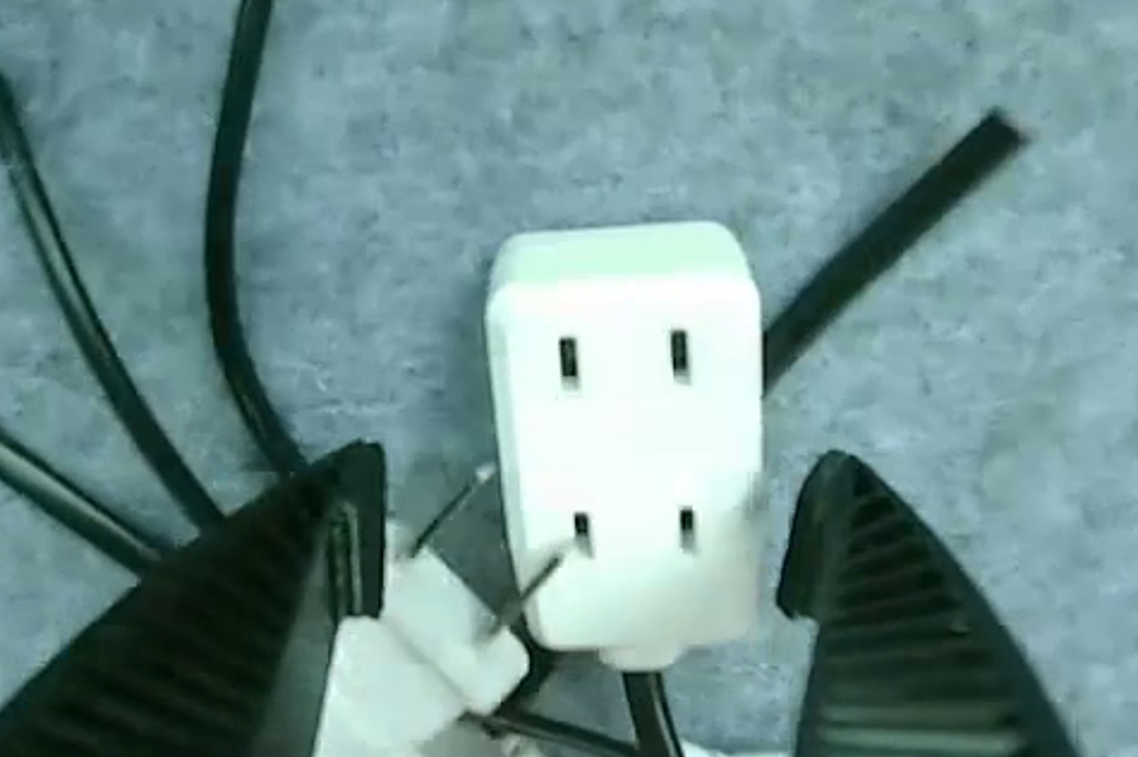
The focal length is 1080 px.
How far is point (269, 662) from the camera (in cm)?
9.0
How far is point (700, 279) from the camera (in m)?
0.124
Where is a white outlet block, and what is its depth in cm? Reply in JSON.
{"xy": [624, 427], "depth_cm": 13.1}
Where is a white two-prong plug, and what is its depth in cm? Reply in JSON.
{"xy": [439, 626], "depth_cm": 14.7}
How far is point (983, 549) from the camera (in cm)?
16.1
